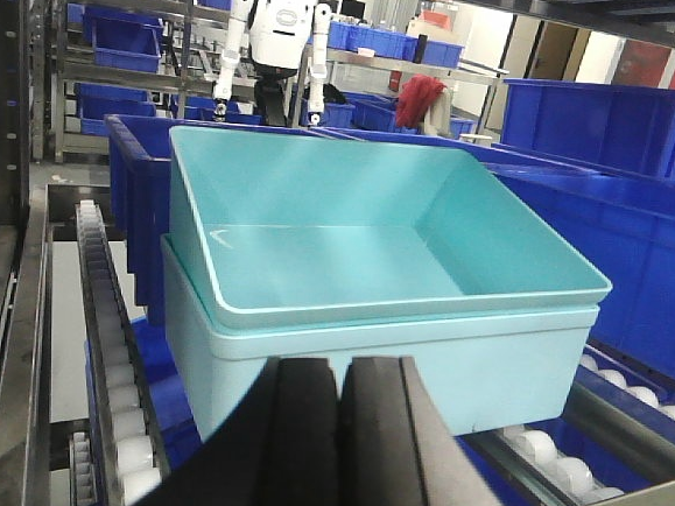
Compare the outer bin near 494,359 with the inner bin near 353,257: which one is closer to the camera?
For the outer bin near 494,359 versus the inner bin near 353,257, closer to the camera is the outer bin.
How much farther off is the spot at 325,373 than the spot at 245,472? Use metres.
Seen from the camera, the spot at 325,373 lies further off than the spot at 245,472 by about 0.029m.
Check which of the spot at 612,178 and the spot at 292,177 is farther from the camera.
Measured from the camera, the farther of the spot at 612,178 and the spot at 292,177 is the spot at 612,178.
Is it the case that the spot at 549,9 is closer to the camera than the spot at 557,206?
no
Camera-to-spot at 448,247 range? Use metres.
The z-distance from the camera to the spot at 448,247 is 0.588m.
